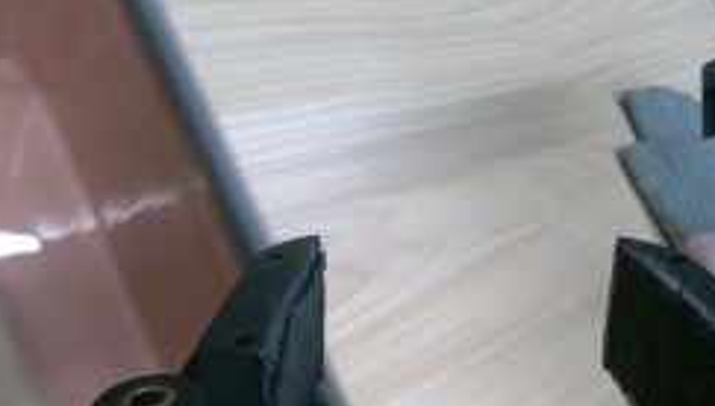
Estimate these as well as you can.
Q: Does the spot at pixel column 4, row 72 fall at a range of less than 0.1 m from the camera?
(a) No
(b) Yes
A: (a)
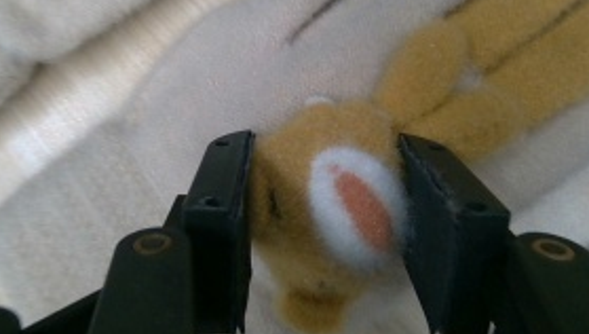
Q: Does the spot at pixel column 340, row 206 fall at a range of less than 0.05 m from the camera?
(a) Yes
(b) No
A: (b)
